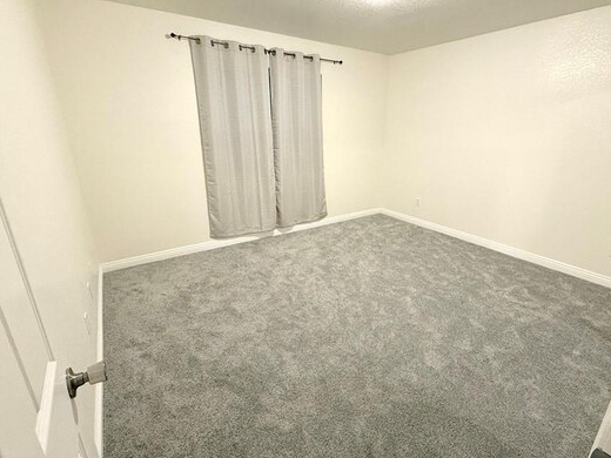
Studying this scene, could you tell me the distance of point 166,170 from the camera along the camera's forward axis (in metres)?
3.05

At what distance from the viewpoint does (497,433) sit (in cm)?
136

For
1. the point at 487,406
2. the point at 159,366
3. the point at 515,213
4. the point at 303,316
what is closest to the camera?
the point at 487,406

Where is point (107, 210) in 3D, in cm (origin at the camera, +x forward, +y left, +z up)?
(290, 174, 17)

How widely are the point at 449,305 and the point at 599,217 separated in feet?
5.18

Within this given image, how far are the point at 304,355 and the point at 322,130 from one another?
2723 mm

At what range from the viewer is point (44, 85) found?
197cm

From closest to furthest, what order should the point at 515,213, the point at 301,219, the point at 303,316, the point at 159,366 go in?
the point at 159,366 → the point at 303,316 → the point at 515,213 → the point at 301,219

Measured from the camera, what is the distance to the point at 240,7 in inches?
97.7

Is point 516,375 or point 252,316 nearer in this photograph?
point 516,375

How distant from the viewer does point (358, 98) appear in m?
3.97

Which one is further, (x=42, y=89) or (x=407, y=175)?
(x=407, y=175)

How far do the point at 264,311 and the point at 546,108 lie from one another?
3.02 m

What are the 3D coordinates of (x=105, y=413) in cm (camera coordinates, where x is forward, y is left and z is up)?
(156, 93, -87)

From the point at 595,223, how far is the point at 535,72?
1.45 meters

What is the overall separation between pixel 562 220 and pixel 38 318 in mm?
3562

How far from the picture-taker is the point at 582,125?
246 cm

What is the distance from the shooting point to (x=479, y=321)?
2.12m

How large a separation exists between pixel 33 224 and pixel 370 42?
3526 millimetres

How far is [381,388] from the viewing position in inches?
64.2

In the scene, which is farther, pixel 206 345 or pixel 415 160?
pixel 415 160

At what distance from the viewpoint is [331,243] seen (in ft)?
11.8

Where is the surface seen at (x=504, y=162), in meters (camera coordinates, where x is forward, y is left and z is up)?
(3.06, -2.06, 0.69)
